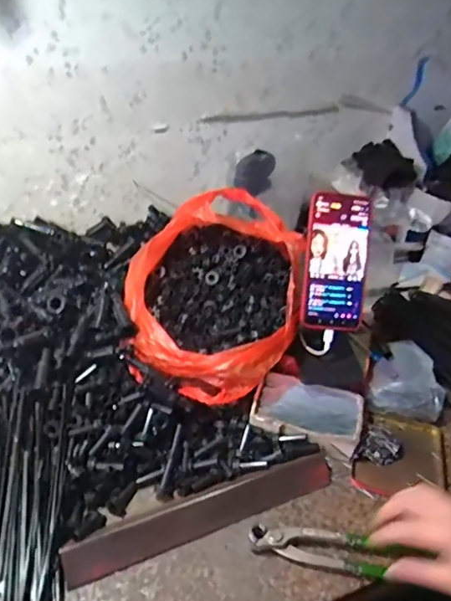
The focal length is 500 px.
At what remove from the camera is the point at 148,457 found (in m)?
0.54

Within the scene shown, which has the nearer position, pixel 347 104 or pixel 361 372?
pixel 361 372

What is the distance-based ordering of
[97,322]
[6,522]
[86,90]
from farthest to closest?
[86,90] > [97,322] > [6,522]

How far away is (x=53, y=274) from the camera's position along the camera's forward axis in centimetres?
77.4

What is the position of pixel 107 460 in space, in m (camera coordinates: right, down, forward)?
(-0.127, 0.172, 0.525)

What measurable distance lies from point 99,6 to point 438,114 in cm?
69.4

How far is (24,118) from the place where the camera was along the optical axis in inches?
29.31

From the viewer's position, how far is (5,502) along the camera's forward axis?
463 millimetres

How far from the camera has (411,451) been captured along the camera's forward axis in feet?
1.90

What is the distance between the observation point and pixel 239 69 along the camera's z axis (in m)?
0.82

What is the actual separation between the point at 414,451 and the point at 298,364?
6.78 inches

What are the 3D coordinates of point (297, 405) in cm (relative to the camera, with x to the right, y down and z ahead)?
(8.9, 13.0, 60.7)

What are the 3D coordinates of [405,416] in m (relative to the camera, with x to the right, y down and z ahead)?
(0.228, 0.147, 0.622)

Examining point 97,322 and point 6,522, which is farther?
point 97,322

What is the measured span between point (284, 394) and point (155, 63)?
20.69 inches

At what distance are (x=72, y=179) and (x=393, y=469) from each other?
0.64 metres

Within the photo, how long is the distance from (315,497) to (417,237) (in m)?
0.58

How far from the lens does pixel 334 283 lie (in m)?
0.61

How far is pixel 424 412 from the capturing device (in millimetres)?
615

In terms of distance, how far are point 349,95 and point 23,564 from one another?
2.901ft

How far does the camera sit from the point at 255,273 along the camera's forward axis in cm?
66.7

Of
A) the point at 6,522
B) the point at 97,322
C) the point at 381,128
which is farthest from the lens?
the point at 381,128

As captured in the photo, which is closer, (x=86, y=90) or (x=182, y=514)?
(x=182, y=514)
